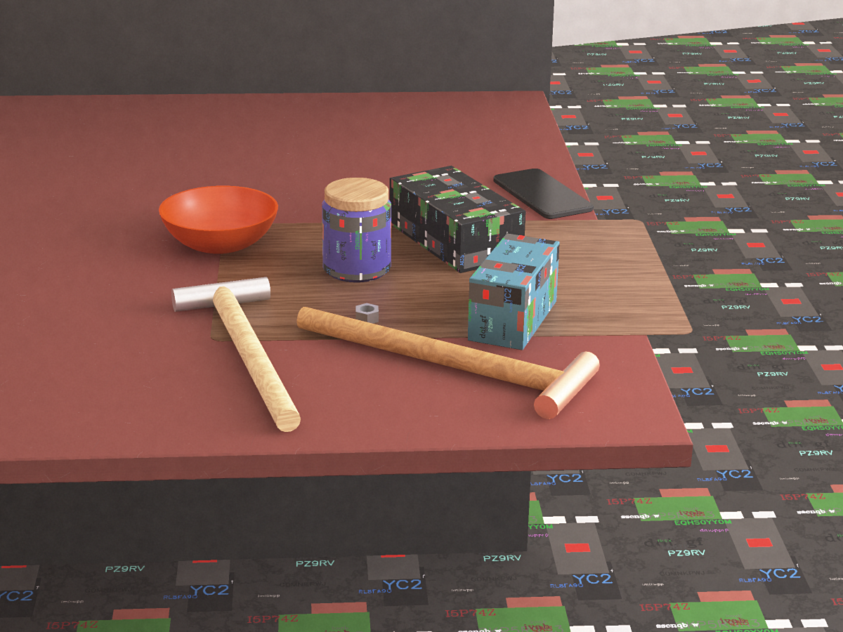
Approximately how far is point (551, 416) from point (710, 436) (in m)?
1.788

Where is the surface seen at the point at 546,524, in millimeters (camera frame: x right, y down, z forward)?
(235, 392, 3077)

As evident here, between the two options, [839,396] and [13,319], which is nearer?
[13,319]

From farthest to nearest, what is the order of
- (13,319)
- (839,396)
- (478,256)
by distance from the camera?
(839,396) > (478,256) > (13,319)

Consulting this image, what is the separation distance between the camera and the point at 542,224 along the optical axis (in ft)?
6.952

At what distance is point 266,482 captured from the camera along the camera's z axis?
289.5 centimetres

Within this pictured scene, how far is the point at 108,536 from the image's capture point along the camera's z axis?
2923 millimetres

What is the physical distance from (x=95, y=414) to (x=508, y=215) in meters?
0.584

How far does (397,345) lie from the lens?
5.816 feet

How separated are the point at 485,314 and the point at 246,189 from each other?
1.451 ft

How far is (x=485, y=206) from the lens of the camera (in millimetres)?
2003

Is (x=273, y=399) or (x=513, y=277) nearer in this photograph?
(x=273, y=399)

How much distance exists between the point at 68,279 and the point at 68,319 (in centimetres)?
10.9

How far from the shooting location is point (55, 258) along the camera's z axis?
6.581ft

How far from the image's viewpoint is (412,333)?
6.017ft

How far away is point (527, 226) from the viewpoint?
211.2 centimetres

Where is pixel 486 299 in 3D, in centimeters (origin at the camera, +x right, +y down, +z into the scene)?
(7.1, -1.8, 178.9)
